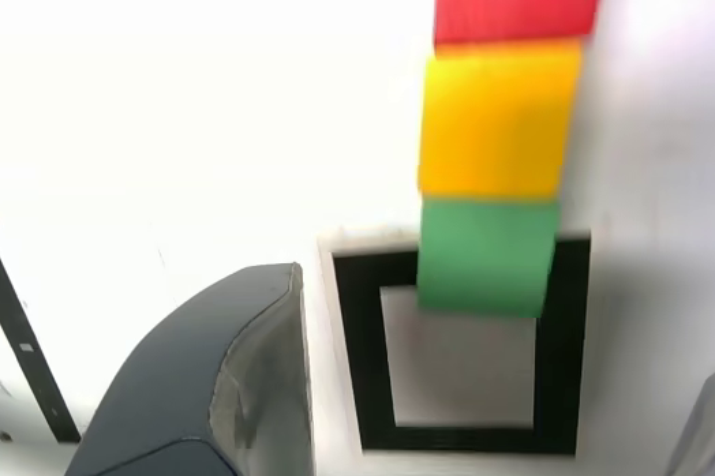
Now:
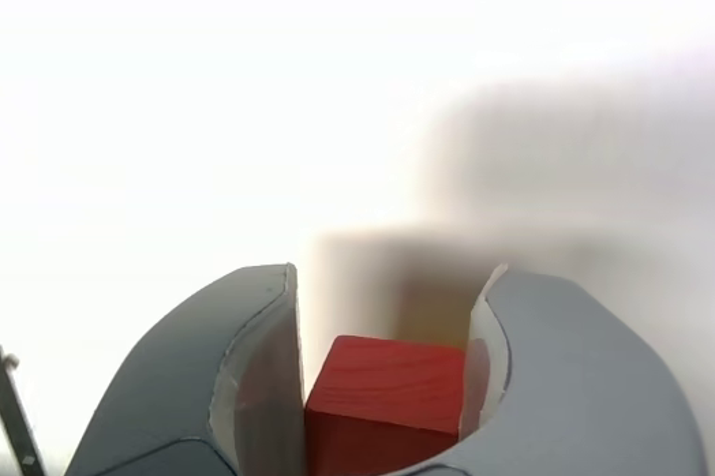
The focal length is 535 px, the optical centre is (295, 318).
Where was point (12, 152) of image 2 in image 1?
out of view
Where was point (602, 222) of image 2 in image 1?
out of view
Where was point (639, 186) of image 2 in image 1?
out of view
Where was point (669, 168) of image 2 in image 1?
out of view
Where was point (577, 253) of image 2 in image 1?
out of view
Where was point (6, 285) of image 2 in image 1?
out of view
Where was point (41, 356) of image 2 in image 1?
[21, 204]
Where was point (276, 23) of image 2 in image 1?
out of view
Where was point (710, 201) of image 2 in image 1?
out of view
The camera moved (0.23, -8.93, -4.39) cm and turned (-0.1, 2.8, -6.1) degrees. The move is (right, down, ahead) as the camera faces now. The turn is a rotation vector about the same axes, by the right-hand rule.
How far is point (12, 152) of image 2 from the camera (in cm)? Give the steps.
Same point in image 1: out of view, so can't triangulate
Depth ≈ 23.6 cm
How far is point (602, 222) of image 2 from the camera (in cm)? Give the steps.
Same point in image 1: out of view, so can't triangulate
Depth ≈ 18.7 cm
